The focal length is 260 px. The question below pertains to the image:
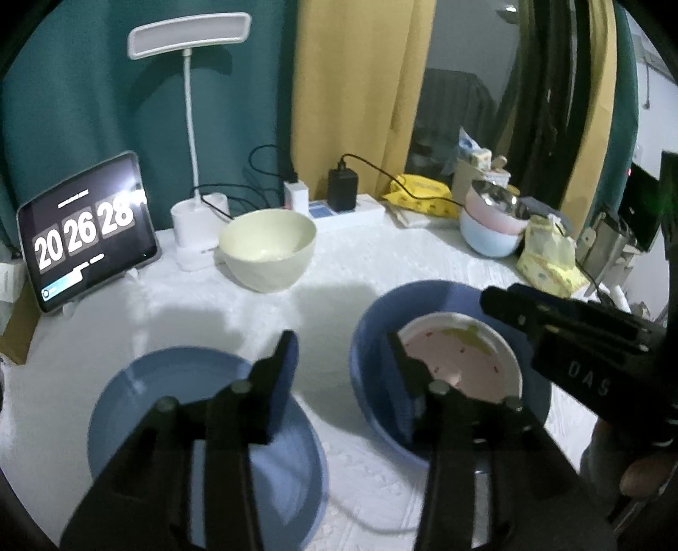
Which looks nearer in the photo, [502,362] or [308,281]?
[502,362]

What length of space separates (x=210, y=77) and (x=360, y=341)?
0.39m

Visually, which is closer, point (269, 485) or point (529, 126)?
point (269, 485)

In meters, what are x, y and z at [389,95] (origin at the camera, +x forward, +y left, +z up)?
(0.353, -0.086, 0.294)

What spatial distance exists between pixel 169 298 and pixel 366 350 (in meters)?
0.26

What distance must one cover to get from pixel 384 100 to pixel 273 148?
21.1 centimetres

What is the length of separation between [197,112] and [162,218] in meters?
0.20

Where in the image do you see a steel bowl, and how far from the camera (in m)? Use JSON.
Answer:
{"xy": [500, 201], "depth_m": 0.382}

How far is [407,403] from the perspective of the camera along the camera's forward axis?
0.07 meters

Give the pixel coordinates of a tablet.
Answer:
(85,229)

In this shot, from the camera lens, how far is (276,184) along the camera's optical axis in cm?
46.2

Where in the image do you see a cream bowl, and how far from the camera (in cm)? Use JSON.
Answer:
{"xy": [269, 250], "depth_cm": 36.6}

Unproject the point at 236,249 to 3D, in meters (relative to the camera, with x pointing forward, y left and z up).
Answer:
(0.324, 0.132, 0.032)

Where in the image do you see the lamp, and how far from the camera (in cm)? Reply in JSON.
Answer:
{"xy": [189, 127], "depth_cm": 27.3}

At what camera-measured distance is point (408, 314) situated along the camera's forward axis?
0.23 m

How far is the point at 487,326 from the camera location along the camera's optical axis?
0.21m

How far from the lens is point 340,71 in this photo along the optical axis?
303mm

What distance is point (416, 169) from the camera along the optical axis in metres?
0.79

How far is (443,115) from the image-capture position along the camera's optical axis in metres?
0.77

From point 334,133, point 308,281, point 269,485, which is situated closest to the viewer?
point 269,485

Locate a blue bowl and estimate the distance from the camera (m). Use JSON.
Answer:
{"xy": [373, 339], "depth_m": 0.195}

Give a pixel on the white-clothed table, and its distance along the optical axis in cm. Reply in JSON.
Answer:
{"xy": [382, 263], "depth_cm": 37.6}

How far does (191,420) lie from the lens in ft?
0.22
